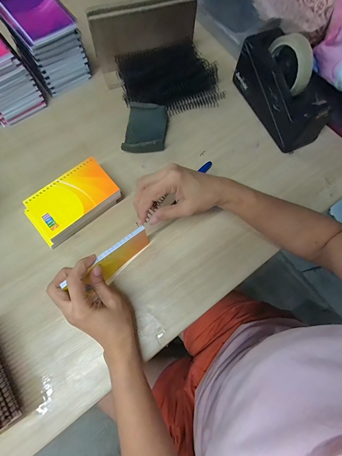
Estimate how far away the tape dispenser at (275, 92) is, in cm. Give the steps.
Opposite edges: (246, 38), (311, 143)
Physical size ≈ 21.7 cm
Size in the image = √((311 - 246)² + (143 - 38)²) = 123 px
Focal length ≈ 250 px
Depth = focal length · physical size / size in the image = 250 · 21.7 / 123 = 44.1 cm
